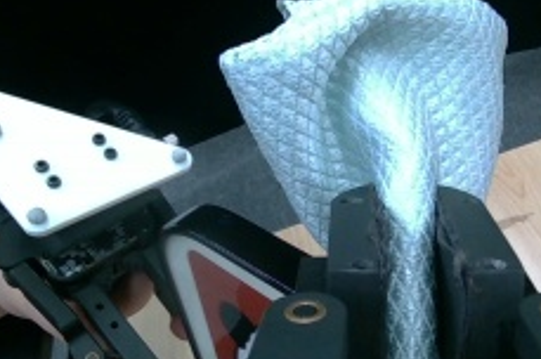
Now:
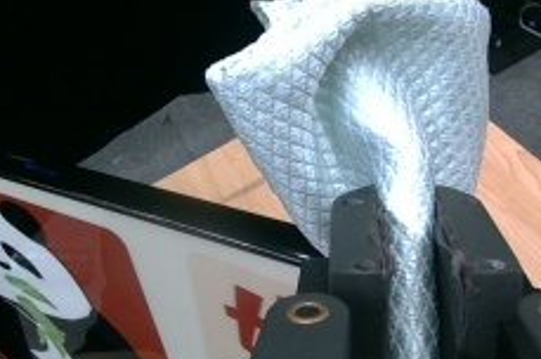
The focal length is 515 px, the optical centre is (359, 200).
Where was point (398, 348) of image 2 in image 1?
moved
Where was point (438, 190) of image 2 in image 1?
moved
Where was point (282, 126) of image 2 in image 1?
moved
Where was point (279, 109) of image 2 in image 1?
moved
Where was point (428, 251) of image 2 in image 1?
moved
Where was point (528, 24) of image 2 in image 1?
out of view
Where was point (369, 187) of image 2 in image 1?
moved
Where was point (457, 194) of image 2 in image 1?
on the gripper
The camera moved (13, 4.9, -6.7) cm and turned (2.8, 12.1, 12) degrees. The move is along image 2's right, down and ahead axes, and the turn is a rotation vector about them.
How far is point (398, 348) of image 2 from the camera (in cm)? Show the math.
Same point in image 1: it moved, so can't triangulate
Estimated depth ~ 8.7 cm
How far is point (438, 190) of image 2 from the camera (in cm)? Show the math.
Same point in image 1: it moved, so can't triangulate
Estimated depth ~ 9.8 cm
